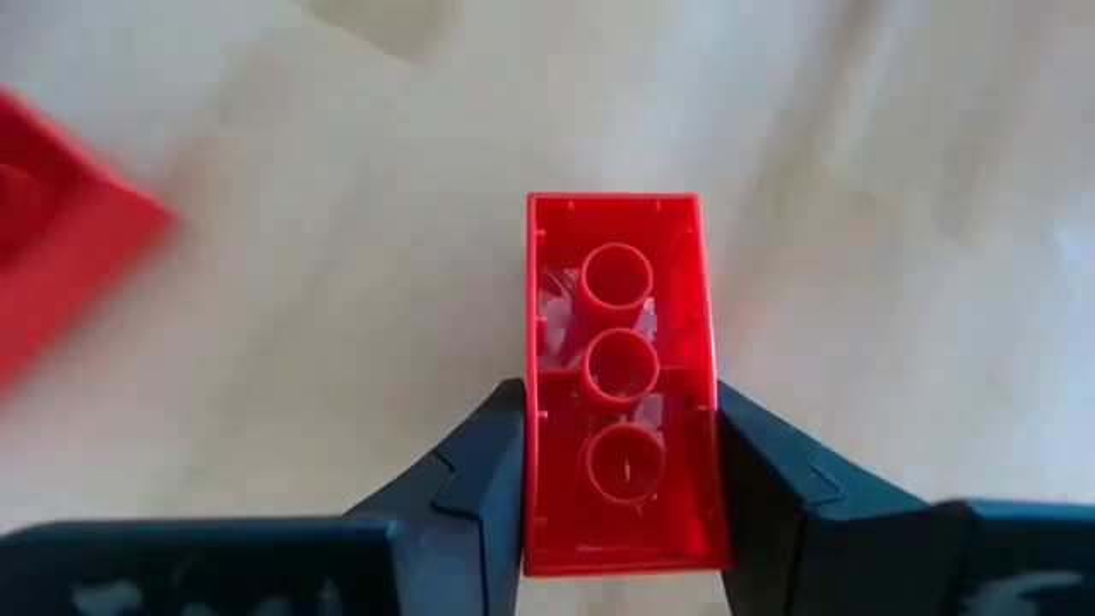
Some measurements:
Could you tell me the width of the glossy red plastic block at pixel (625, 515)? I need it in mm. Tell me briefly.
Maybe 30 millimetres.
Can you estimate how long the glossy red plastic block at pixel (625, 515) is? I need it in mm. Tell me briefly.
Estimated 62 millimetres.
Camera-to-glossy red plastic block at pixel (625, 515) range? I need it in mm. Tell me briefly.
Looks like 88 millimetres.
